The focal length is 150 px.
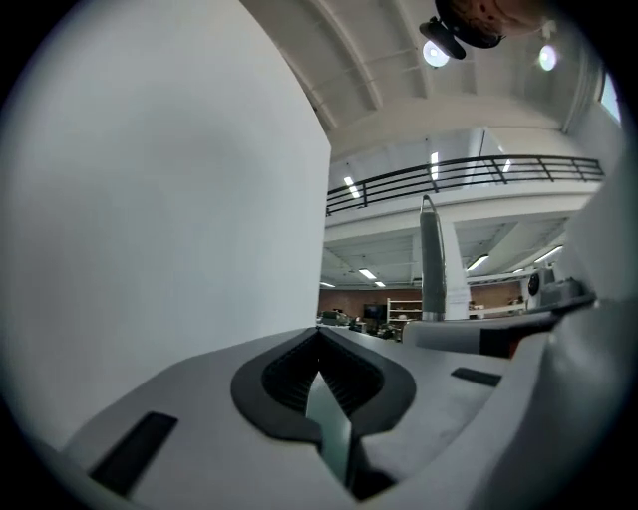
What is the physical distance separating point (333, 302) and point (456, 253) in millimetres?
6116

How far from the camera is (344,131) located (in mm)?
3459

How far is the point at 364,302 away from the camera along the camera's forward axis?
21.934ft

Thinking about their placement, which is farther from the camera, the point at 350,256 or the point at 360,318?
the point at 360,318

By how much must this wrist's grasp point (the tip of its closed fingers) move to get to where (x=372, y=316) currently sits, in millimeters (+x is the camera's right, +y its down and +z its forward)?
(2501, 2700, 6299)

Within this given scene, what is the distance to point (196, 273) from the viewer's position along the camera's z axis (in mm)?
203

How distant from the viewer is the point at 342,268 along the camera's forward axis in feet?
14.68

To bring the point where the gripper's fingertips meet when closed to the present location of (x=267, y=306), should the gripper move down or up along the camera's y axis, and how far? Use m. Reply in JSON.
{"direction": "down", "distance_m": 0.060}

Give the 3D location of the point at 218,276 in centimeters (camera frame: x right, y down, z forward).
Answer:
(-17.3, 3.5, 23.5)

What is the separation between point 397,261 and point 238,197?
14.517ft

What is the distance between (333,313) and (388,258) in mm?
2877

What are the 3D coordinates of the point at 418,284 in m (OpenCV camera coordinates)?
(4.081, 1.135, 5.389)

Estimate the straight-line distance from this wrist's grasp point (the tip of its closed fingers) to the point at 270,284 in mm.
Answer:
256

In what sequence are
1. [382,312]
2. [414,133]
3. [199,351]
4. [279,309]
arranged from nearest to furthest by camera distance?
[199,351] → [279,309] → [414,133] → [382,312]

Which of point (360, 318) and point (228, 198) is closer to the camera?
point (228, 198)

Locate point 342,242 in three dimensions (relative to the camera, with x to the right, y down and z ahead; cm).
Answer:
(45.3, -25.7, 271.7)

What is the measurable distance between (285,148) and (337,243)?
2.42 m

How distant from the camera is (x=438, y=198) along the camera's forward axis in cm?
176.0

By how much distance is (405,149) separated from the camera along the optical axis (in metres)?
3.92

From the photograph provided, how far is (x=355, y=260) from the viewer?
419.5 cm

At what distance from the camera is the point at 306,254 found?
0.47 metres

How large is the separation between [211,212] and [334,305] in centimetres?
732.3

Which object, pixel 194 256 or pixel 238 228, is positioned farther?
pixel 238 228

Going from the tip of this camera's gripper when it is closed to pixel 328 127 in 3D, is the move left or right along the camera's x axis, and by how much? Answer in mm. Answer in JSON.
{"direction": "right", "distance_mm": 311}

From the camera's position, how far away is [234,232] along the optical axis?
0.882ft

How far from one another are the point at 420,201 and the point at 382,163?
3.81 m

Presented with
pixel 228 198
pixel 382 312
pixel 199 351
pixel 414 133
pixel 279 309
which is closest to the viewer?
pixel 199 351
